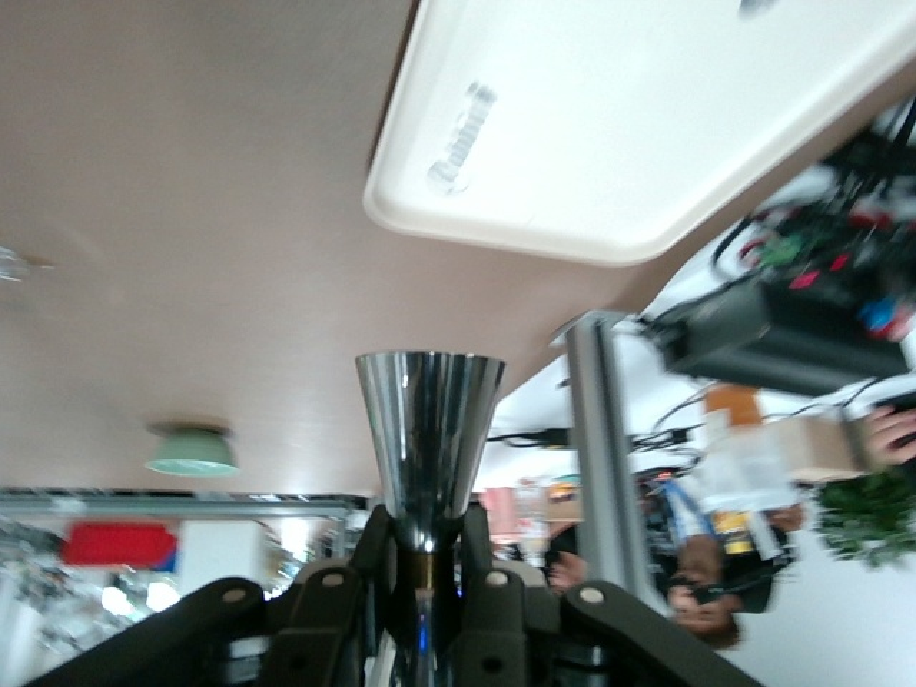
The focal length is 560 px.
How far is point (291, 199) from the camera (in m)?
0.36
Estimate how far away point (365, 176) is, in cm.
34.0
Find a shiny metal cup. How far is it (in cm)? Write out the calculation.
Pixel: (431, 401)
Endpoints: (424, 553), (431, 353)
Apparent span = √((431 − 424)² + (553 − 353)²) = 200 px
True span ≈ 5.0 cm
Distance from the camera = focal length × true span / apparent span = 560 × 5.0 / 200 = 14.0 cm
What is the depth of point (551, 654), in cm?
10.7
